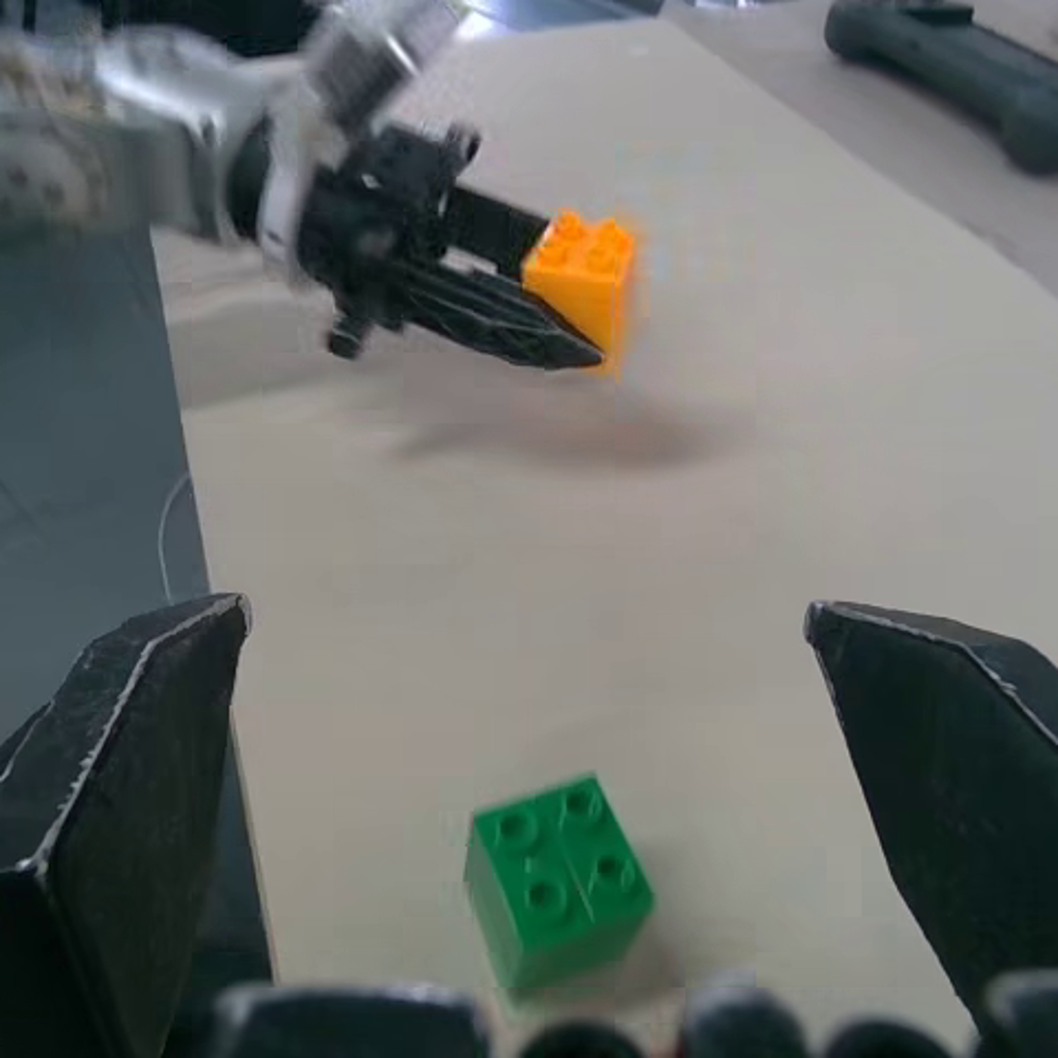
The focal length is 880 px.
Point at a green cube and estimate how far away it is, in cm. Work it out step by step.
Pixel: (558, 891)
Opposite edges: (526, 797), (586, 968)
Apparent size = √((586 − 526)² + (968 − 797)²) = 181 px
Physical size ≈ 3.9 cm
Depth = focal length × physical size ÷ apparent size = 880 × 3.9 ÷ 181 = 19.0 cm
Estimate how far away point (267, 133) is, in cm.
30.0
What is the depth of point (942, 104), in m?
0.53
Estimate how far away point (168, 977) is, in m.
0.07
